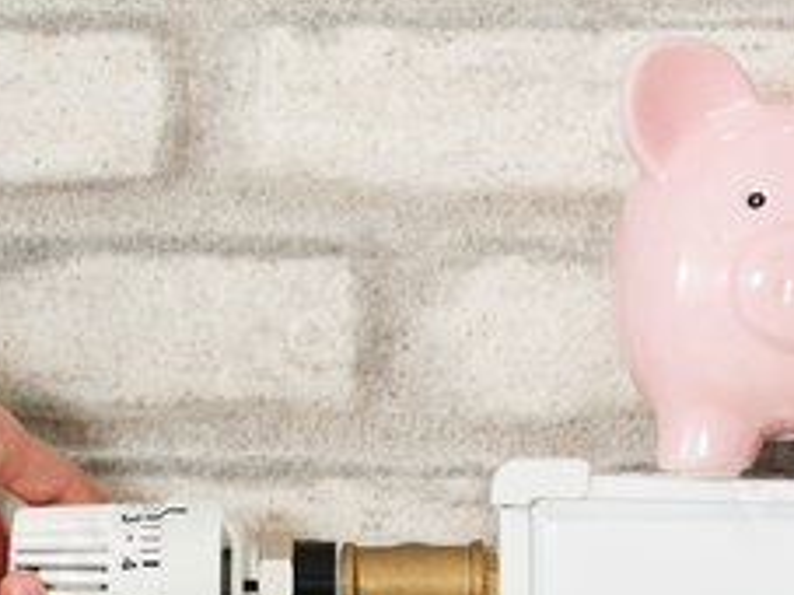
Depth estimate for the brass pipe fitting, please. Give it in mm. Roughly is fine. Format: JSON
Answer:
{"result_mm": 638}
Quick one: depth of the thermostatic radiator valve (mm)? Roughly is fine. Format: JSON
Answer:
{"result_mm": 638}
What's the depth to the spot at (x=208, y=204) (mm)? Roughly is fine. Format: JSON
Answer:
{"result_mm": 707}
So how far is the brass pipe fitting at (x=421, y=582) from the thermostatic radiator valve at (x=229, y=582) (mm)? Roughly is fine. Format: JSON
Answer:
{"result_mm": 60}
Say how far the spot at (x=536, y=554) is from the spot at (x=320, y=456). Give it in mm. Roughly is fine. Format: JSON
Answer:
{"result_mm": 107}
